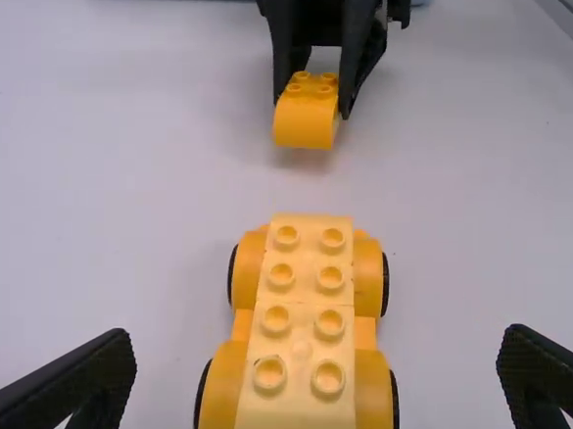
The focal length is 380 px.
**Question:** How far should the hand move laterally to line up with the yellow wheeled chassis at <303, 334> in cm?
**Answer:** left by 0.4 cm

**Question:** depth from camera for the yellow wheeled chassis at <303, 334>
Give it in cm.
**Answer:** 11.4 cm

